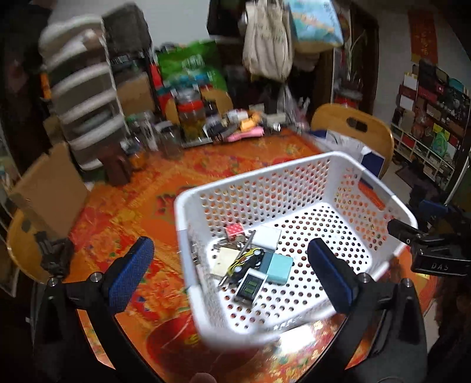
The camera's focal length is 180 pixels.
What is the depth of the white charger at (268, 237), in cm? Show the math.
True size ≈ 4.2 cm
Opposite edges: (254, 233), (278, 240)
Apparent size = √((278 − 254)² + (240 − 233)²) = 25 px
Depth = focal length × true size / apparent size = 180 × 4.2 / 25 = 30.2 cm
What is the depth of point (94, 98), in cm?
40.6
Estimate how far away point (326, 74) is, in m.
1.605
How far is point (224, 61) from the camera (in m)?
1.051
